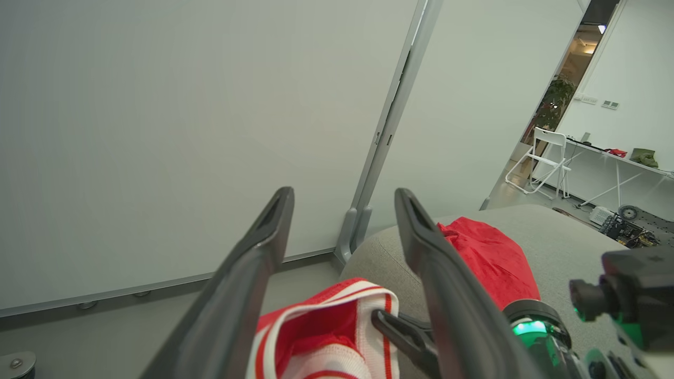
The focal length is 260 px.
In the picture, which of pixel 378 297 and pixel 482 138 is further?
pixel 482 138

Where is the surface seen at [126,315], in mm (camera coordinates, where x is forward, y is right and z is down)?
(559, -481, 307)

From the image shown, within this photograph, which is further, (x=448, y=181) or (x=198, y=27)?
(x=448, y=181)

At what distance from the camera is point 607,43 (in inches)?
117.11

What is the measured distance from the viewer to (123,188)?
456 millimetres

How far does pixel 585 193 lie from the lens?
3.19 metres

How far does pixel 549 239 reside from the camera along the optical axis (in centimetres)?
69.2

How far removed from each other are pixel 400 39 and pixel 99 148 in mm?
677

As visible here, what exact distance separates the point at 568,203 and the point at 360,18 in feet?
12.88

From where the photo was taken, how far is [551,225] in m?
0.81

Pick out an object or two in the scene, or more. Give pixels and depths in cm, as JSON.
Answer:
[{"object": "seat", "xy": [568, 237], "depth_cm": 74.6}, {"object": "jersey", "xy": [327, 326], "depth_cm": 14.1}]

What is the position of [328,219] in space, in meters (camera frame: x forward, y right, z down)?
(0.805, -0.027, 0.119)

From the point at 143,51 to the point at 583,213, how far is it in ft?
13.44

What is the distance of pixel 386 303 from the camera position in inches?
6.01

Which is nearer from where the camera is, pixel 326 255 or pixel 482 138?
pixel 326 255

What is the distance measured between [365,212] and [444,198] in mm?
485

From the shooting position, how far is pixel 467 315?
0.06 meters

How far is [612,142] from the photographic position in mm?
2959
